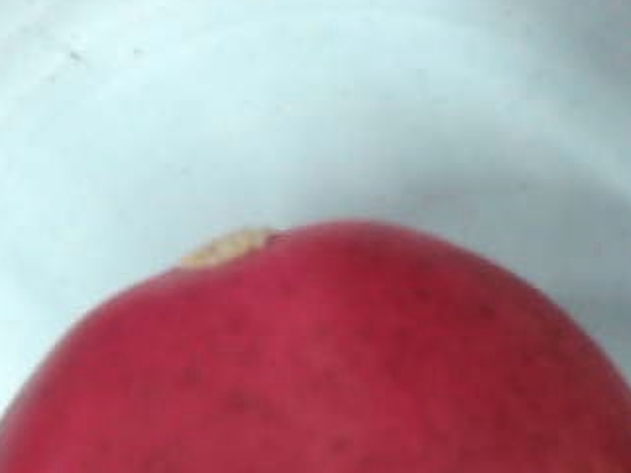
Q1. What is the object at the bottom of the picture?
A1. It is a smooth, rounded red object that looks like a fruit or vegetable, with a small tan patch near its top.

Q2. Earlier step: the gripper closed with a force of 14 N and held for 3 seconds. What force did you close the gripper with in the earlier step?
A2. 14 N

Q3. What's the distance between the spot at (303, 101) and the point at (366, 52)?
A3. 13 mm

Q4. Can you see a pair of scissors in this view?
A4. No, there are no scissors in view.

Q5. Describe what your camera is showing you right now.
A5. A rounded red object with a rough tan patch on its upper edge sits in front of a pale, whitish surface.

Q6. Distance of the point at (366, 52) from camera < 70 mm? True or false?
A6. False

